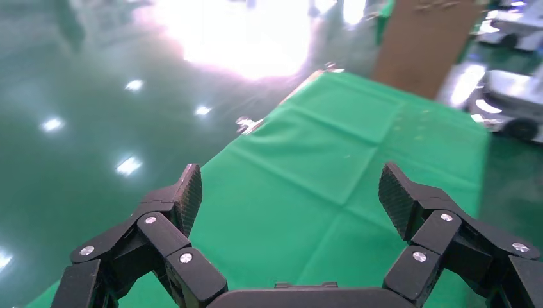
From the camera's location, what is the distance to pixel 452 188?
25.48 inches

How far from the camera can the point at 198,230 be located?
0.524 metres

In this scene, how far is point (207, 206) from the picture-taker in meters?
0.561
